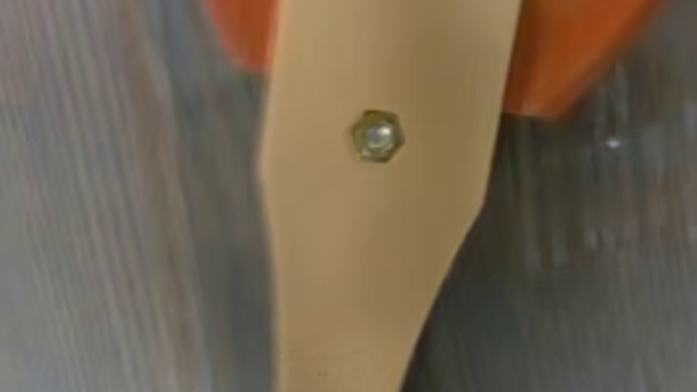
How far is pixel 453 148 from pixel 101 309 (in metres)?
0.080

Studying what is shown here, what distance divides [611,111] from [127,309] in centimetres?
9.2

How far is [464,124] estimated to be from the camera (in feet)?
0.361

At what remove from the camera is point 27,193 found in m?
0.156

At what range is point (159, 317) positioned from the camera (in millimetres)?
155

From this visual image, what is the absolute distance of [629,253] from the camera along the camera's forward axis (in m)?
0.145

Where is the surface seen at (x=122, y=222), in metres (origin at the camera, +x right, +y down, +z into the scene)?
(-0.041, 0.005, 0.154)

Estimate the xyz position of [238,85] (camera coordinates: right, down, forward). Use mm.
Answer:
(-19, -19, 149)

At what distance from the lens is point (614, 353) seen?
147 mm

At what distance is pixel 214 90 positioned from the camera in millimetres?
150

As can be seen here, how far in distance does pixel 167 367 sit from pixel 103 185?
3.5 cm

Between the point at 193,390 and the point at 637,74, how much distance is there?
9.6 cm

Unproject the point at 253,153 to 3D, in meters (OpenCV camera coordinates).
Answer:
(-0.016, -0.007, 0.150)

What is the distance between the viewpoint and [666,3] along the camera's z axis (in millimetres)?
141

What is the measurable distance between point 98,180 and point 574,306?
0.087 meters

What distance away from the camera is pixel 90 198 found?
155mm

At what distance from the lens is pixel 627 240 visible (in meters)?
0.145
